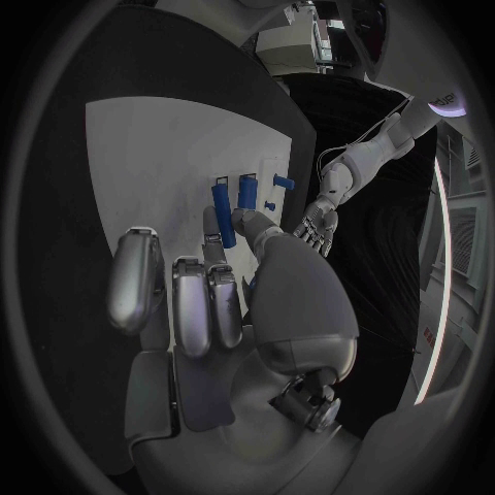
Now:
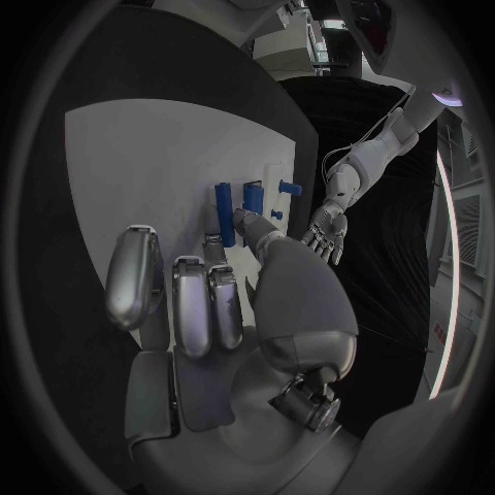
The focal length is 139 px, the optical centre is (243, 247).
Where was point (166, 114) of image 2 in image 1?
[172, 111]
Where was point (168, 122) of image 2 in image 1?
[174, 118]
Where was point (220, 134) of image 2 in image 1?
[219, 130]
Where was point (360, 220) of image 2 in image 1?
[354, 219]
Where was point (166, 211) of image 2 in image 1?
[169, 197]
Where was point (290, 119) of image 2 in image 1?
[287, 116]
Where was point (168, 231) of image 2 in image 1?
[170, 215]
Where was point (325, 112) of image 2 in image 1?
[325, 110]
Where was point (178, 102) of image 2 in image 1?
[183, 100]
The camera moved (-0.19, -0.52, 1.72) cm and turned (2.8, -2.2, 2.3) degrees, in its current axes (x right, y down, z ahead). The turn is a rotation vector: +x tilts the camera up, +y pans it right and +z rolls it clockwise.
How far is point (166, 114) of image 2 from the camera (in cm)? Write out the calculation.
In image 1: (172, 111)
Lens distortion: too large to triangulate
Depth ≈ 8.1 cm
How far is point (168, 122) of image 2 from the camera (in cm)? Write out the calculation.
In image 1: (174, 118)
Lens distortion: too large to triangulate
Depth ≈ 8.4 cm
